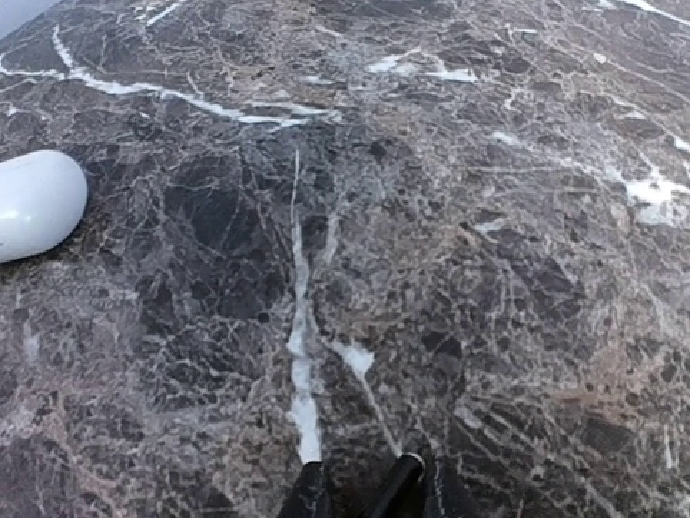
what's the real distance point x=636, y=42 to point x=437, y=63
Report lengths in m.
0.108 m
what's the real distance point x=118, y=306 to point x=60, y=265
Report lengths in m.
0.032 m
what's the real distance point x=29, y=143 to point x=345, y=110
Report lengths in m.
0.145 m
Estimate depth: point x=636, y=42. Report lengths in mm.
195 mm
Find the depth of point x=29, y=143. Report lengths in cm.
18.7 cm
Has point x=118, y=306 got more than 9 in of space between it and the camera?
No
